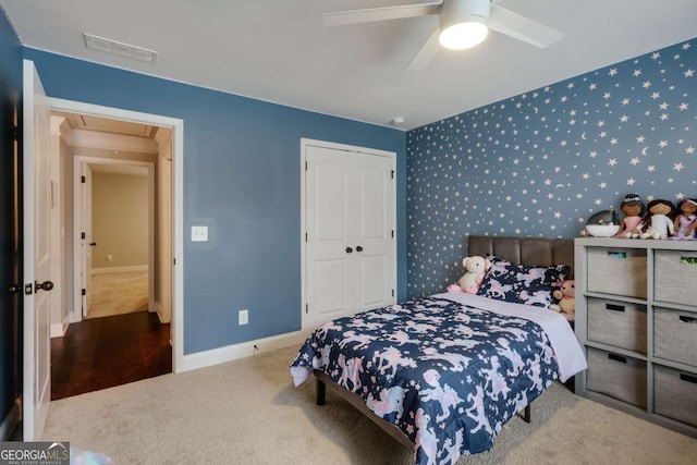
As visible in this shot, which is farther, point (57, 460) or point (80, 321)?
point (80, 321)

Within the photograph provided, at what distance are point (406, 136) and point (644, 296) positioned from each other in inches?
115

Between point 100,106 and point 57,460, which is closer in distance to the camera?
point 57,460

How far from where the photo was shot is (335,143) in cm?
360

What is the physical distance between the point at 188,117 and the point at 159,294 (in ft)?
8.99

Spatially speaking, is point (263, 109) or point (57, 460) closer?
point (57, 460)

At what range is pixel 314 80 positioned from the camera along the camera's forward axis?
269 cm

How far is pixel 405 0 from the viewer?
5.59 feet

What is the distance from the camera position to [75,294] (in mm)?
4066

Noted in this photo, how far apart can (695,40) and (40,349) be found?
175 inches

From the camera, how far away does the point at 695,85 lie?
2.12 meters

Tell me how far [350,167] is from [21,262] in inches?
111

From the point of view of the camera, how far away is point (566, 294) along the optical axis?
251 cm

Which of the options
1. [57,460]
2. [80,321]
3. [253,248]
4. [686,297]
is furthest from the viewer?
[80,321]

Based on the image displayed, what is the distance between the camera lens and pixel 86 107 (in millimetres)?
2373

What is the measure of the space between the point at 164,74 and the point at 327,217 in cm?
189

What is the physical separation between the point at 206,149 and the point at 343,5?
170 cm

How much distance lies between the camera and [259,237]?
314cm

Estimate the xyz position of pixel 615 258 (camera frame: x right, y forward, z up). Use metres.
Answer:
(1.79, 2.20, -0.18)

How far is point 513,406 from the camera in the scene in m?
1.72

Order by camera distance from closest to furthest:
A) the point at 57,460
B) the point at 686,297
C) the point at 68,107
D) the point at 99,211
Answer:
the point at 57,460
the point at 686,297
the point at 68,107
the point at 99,211

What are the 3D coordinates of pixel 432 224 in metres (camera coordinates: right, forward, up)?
(1.00, 3.88, 0.09)

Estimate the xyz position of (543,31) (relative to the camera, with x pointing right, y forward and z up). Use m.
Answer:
(0.90, 1.52, 0.93)
